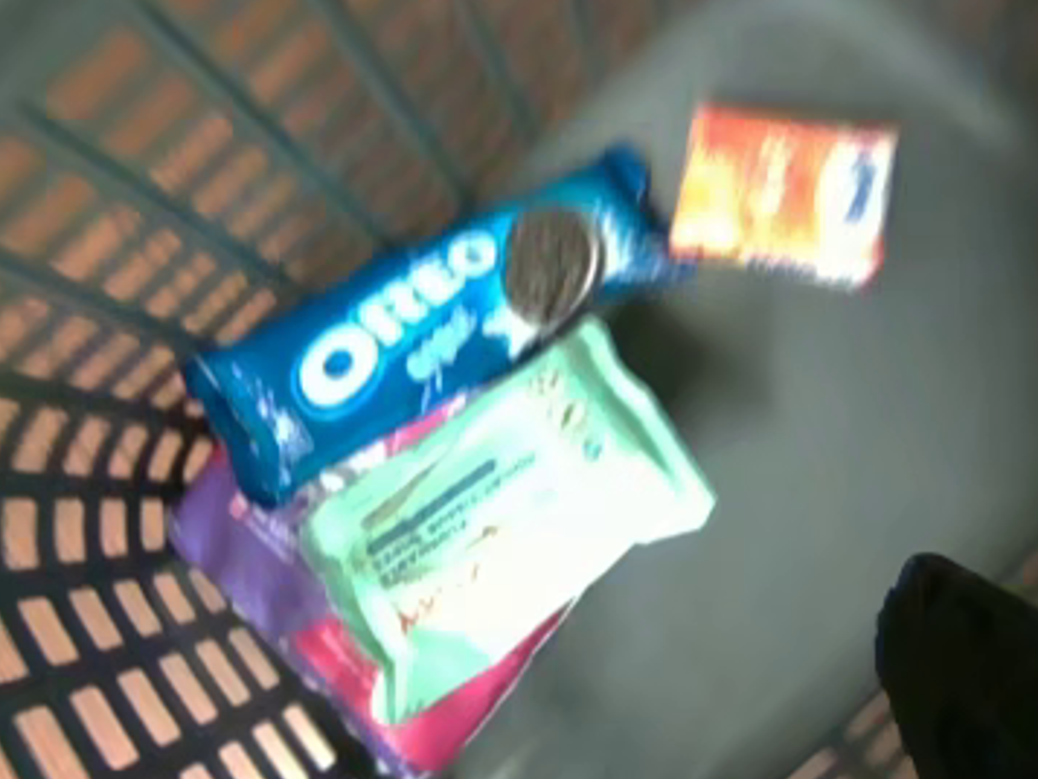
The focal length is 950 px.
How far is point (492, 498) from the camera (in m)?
0.301
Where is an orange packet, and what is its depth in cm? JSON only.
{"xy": [783, 193], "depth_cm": 35.4}
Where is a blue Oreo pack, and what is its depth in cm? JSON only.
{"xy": [449, 309], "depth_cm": 34.5}
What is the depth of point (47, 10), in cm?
19.9
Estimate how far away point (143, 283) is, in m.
0.291
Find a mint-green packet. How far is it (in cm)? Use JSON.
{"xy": [481, 530], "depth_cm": 29.8}
